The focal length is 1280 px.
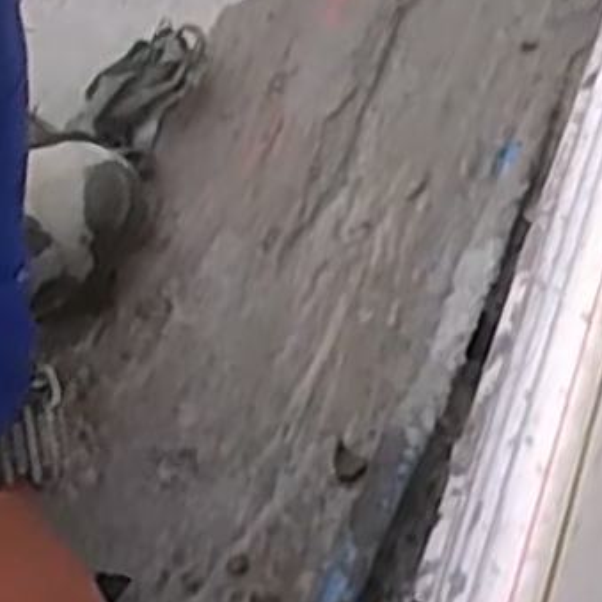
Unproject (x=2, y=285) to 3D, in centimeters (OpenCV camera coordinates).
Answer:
(-9.7, -0.5, 41.1)

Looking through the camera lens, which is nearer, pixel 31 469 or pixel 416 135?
pixel 31 469

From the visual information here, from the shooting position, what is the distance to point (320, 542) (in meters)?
0.766

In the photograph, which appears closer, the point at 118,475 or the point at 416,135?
the point at 118,475

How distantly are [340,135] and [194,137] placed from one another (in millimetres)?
102

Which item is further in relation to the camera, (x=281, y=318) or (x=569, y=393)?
(x=281, y=318)

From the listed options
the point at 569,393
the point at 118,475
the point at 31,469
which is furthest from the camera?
the point at 118,475

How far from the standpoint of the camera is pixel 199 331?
0.816m

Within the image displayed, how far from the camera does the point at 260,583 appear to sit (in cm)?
75.3

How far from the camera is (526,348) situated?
60.7 cm

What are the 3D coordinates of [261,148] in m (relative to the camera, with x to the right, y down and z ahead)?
(-0.027, -0.107, 0.895)

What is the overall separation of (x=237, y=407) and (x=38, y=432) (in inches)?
14.67

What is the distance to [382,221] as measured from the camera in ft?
2.870

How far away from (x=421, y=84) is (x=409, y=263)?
0.161 m

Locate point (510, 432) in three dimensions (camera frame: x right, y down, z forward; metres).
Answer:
(0.087, 0.054, 0.556)

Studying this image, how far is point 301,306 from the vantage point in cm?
82.9

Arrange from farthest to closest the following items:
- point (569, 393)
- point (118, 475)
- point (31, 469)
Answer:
point (118, 475) → point (569, 393) → point (31, 469)

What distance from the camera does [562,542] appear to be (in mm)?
508

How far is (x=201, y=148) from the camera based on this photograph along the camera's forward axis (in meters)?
0.879

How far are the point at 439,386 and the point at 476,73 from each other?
0.965ft

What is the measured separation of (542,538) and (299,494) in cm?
28.8

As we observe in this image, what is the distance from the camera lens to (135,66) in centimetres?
89.8

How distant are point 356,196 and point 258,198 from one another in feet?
0.218
